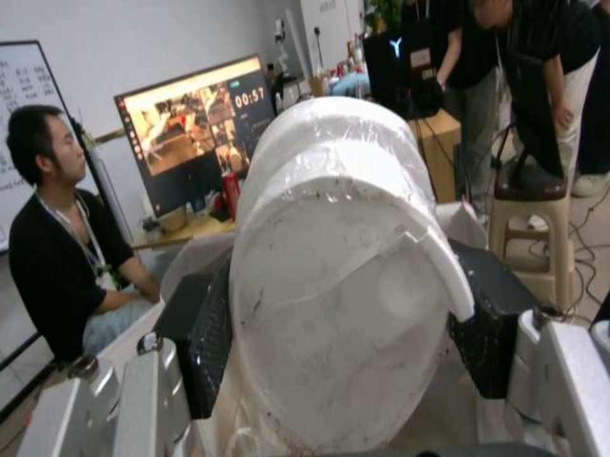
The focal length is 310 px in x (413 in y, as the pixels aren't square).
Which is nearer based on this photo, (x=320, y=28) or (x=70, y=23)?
(x=70, y=23)

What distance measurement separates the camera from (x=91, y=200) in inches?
58.98

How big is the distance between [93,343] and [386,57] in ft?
5.675

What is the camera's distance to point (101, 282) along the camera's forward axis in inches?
57.40

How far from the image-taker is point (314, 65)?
5.349 m

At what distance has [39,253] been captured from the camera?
1.242 metres

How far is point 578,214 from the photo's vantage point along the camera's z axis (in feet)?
6.676

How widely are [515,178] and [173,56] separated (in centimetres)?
340.6

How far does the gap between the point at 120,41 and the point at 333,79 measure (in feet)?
6.537

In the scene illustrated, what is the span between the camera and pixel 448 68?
6.227 feet

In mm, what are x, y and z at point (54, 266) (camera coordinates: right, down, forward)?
(-1039, 110, 1268)

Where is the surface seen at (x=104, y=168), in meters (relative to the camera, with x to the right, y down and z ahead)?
(-1.663, -0.393, 2.547)

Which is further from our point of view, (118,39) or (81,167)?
(118,39)

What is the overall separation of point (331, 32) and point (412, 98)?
4.004 meters

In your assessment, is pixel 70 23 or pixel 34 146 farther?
pixel 70 23

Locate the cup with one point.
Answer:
(336, 254)

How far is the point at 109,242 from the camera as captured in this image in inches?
60.71

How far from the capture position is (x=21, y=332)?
209.0cm
